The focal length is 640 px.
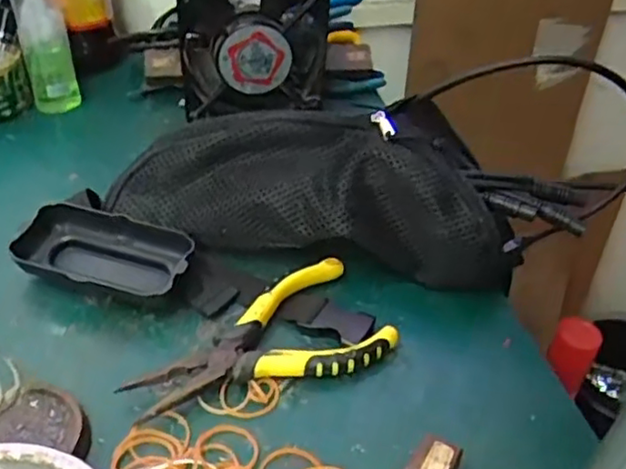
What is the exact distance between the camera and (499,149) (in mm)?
963

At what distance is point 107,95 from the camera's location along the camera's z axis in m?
0.585

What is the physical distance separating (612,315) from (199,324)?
1025 millimetres

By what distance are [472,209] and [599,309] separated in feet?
2.985

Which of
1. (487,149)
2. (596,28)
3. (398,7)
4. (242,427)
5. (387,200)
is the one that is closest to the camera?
(242,427)

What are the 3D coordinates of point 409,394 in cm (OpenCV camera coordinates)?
(5.5, 9.0, 36.3)

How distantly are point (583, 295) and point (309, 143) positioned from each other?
867 millimetres

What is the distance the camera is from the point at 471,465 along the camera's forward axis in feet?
1.083

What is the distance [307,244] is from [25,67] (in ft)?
1.004

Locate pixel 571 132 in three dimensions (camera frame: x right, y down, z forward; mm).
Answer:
(380, -150, 948)

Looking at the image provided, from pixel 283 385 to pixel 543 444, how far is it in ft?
0.463

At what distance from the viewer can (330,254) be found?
0.418 metres

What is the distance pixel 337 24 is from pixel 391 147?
11.95 inches

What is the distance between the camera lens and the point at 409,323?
0.397 m

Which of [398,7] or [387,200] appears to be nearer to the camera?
[387,200]

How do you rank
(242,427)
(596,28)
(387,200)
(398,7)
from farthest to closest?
(596,28) → (398,7) → (387,200) → (242,427)

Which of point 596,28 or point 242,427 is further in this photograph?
point 596,28

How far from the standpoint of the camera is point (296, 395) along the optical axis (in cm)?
35.3

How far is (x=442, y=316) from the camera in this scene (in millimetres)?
405

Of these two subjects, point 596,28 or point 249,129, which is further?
point 596,28

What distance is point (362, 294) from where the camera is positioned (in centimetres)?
41.2

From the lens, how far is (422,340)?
1.275 feet

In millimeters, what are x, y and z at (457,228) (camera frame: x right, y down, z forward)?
(87, -4, 388)
